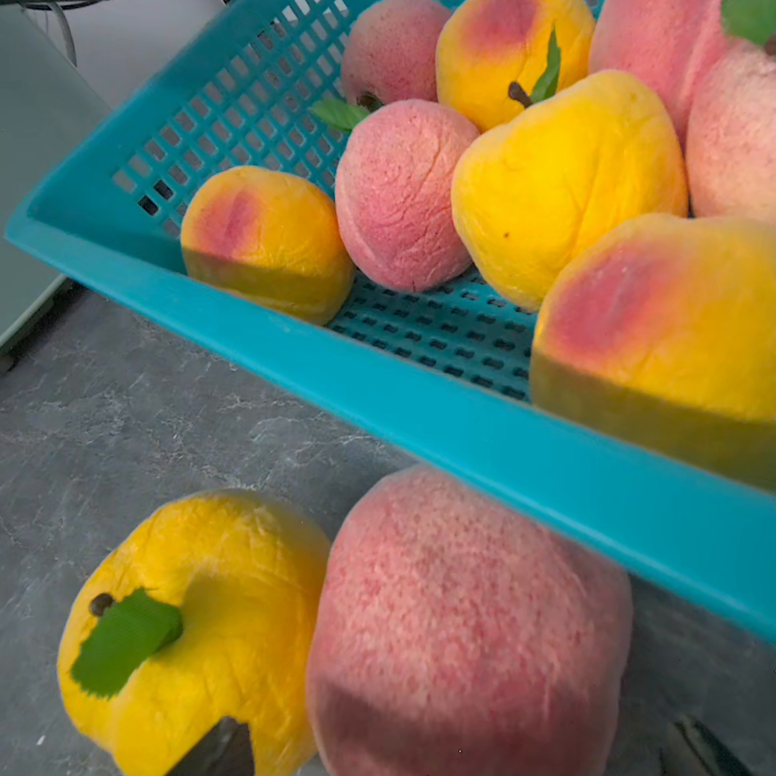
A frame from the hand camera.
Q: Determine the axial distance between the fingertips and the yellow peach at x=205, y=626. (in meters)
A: Approximately 0.030 m.
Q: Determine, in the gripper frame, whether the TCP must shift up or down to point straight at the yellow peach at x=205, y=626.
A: Down.
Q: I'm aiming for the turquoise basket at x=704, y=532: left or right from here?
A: Right.
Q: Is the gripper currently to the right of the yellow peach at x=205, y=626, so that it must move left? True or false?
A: True.
